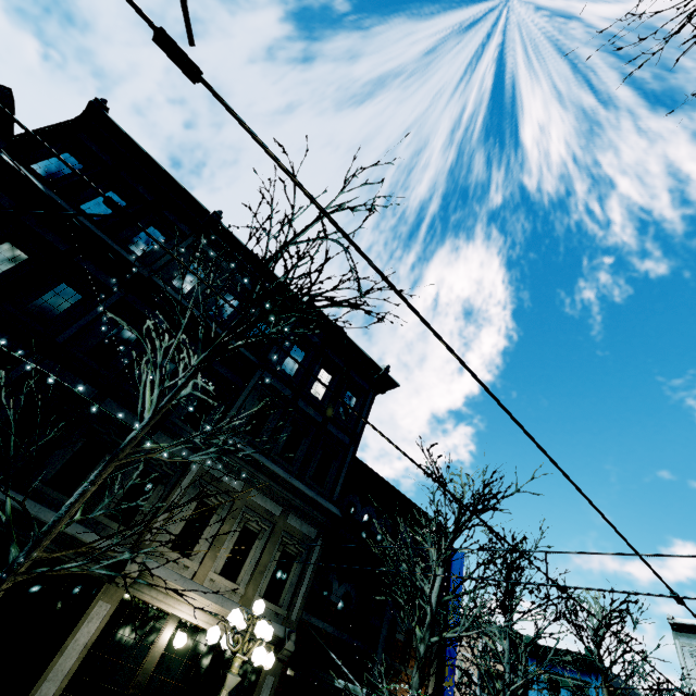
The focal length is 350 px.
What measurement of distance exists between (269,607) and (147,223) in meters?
13.3

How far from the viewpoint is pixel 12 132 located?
10.4 m

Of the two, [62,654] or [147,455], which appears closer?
[147,455]

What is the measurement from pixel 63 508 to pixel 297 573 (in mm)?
7930

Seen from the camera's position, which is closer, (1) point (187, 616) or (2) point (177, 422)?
(1) point (187, 616)

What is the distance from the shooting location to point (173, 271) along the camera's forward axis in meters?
12.6

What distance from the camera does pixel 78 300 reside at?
403 inches

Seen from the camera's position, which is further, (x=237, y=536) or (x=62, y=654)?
(x=237, y=536)

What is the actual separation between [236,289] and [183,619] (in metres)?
10.6

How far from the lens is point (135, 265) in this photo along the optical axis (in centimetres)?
1130

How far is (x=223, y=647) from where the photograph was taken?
6.55 meters

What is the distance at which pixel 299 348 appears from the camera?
1482 cm

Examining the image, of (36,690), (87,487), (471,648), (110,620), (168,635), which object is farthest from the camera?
(471,648)

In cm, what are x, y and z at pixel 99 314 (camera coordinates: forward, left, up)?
(1030, 736, 98)

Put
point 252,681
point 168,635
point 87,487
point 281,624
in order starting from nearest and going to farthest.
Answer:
point 87,487
point 168,635
point 252,681
point 281,624

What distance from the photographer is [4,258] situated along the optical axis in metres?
9.45

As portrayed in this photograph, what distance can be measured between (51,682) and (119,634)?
1230 millimetres

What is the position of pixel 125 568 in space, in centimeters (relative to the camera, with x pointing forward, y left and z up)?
(813, 520, -515)

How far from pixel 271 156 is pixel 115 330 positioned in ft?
35.9

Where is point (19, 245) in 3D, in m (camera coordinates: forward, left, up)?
(9.73, 9.19, 2.87)

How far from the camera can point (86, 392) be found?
9.47m

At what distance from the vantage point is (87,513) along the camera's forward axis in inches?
336

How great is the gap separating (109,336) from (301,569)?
953 centimetres
